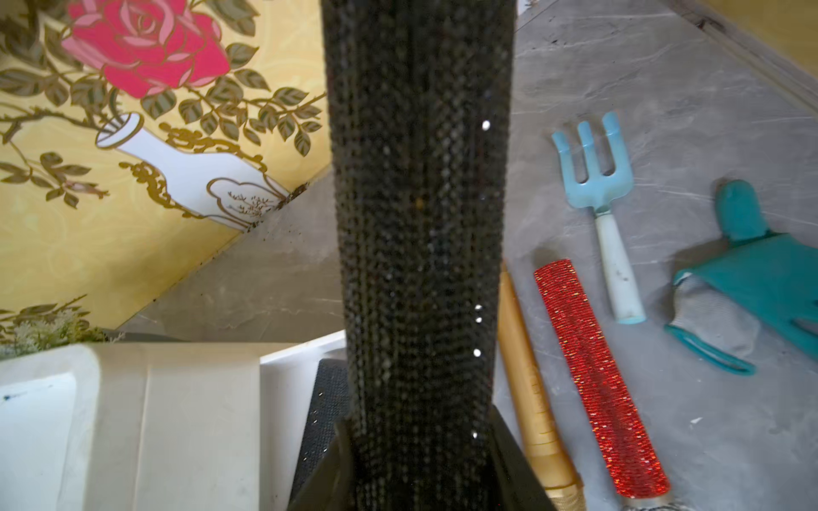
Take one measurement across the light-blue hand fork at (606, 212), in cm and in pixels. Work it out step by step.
Actual size ~ 22.1 cm
Edge pixels: (584, 122), (634, 323)
Apparent size = sqrt((634 - 584)**2 + (323 - 122)**2) = 207 px
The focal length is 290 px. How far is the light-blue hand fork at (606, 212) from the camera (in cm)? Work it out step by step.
Depth = focal length * actual size / apparent size = 290 * 22.1 / 207 = 31.0 cm
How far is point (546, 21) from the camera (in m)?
0.406
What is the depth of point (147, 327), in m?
0.527
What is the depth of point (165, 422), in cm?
17.2
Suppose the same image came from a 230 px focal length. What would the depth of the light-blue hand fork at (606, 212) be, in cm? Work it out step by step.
Depth = focal length * actual size / apparent size = 230 * 22.1 / 207 = 24.6 cm
